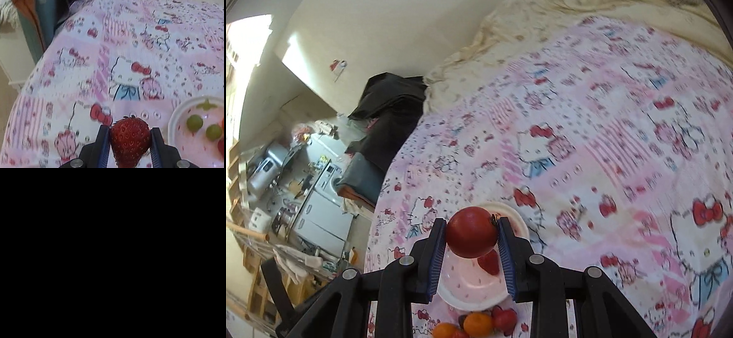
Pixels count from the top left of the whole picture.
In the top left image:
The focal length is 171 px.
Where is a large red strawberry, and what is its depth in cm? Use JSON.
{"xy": [130, 146], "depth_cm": 10.2}
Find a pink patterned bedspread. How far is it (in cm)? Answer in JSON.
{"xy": [155, 44], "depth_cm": 45.7}
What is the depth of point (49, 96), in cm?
29.6
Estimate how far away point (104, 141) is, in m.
0.099
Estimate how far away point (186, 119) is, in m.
0.313
